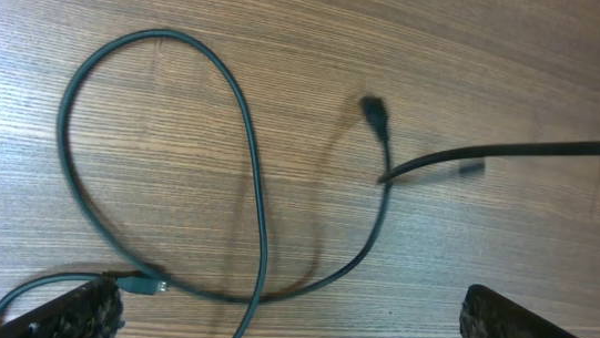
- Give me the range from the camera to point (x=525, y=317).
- 0.073 m.
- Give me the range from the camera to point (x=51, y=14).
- 0.244 m.
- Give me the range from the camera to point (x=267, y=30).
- 0.291 m.
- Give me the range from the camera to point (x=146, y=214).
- 0.265 m.
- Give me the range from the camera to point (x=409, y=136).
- 0.332 m.
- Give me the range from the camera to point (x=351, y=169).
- 0.314 m.
